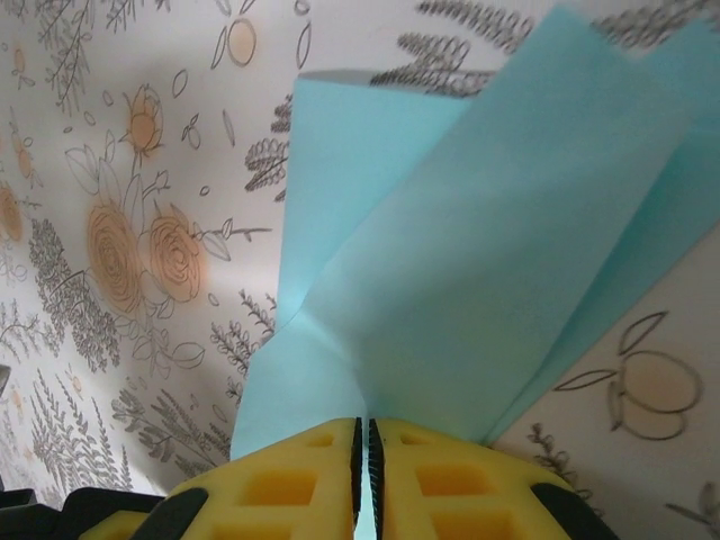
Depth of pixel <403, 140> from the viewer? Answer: 76 mm.
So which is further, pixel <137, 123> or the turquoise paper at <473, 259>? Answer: Pixel <137, 123>.
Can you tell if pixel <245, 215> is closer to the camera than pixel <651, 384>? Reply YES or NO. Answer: NO.
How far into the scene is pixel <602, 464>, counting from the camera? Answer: 67 mm.
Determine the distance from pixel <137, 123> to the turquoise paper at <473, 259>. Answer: 108 mm.
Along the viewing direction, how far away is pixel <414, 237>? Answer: 77 mm.
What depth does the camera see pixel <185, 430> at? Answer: 149 mm.
